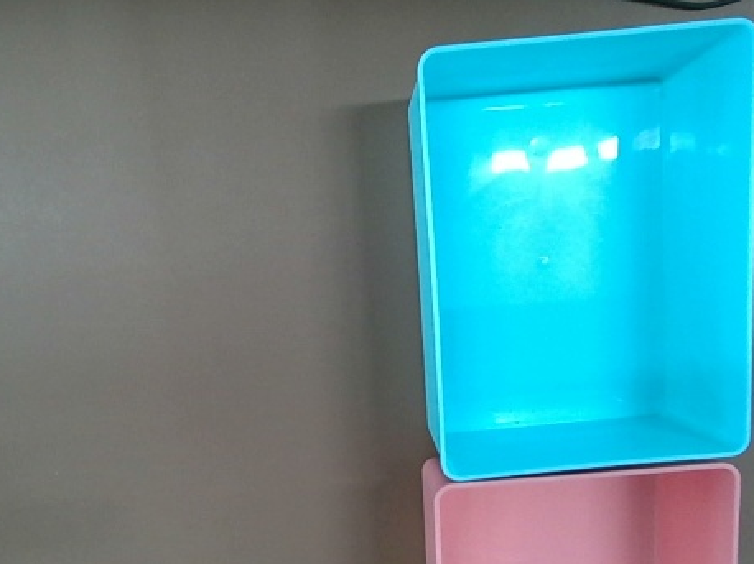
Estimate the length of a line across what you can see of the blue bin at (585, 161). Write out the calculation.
Real span ≈ 32.0 cm
Opposite edges: (581, 33), (607, 465)
Apparent span = √((607 - 581)² + (465 - 33)²) = 433 px
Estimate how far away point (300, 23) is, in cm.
54.0
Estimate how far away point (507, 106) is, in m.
0.550
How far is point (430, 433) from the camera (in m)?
0.590
